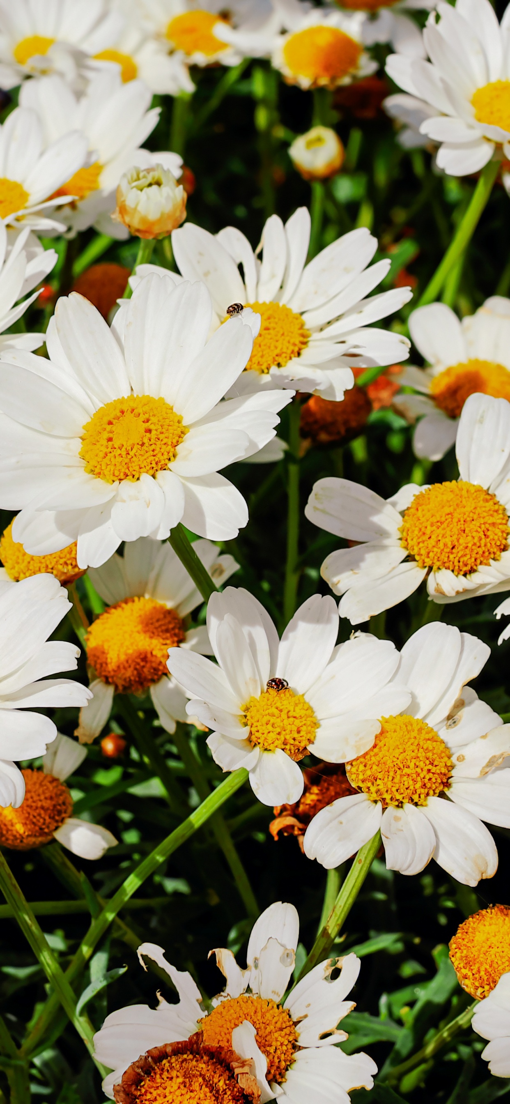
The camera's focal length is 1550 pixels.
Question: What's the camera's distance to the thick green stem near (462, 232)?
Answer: It's about 29.1 centimetres away.

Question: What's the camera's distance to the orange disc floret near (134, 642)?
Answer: It's about 23.9 centimetres away.

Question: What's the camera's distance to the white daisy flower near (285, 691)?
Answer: It's about 22.0 centimetres away.

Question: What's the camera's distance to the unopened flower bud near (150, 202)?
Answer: It's about 24.9 centimetres away.

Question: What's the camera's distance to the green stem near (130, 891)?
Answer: It's about 21.6 centimetres away.

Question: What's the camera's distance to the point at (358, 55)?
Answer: It's about 34.7 centimetres away.

